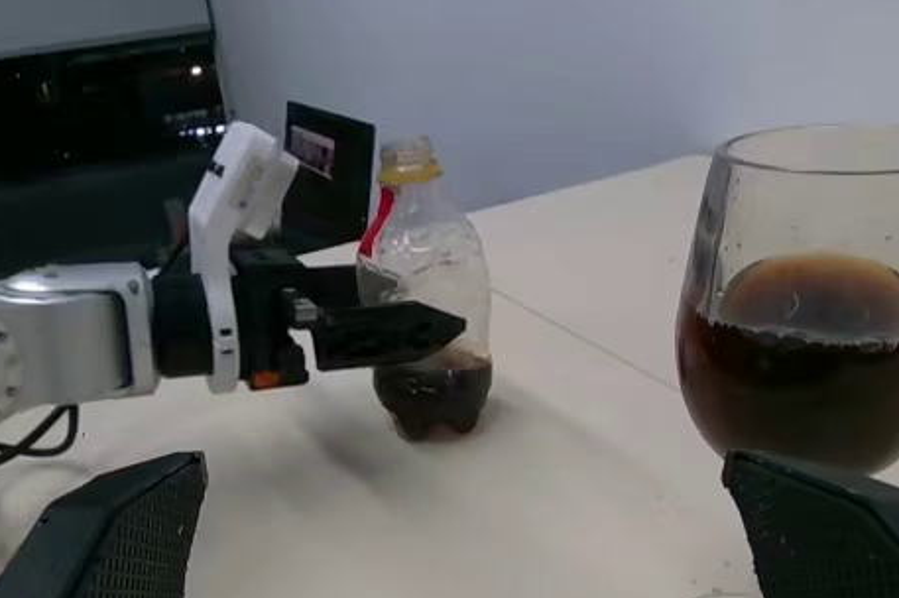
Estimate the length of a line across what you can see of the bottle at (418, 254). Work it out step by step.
Actual size ~ 15.0 cm
Edge pixels: (400, 141), (447, 427)
Size in pixels = sqrt((447 - 400)**2 + (427 - 141)**2) = 290 px
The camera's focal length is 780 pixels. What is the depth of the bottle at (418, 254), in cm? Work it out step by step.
Distance from the camera = focal length * actual size / size in pixels = 780 * 15.0 / 290 = 40.3 cm
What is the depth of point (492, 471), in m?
0.40
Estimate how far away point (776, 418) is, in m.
0.19
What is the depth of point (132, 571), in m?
0.08
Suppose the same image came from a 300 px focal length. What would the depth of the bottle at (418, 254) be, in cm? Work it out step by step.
Distance from the camera = focal length * actual size / size in pixels = 300 * 15.0 / 290 = 15.5 cm
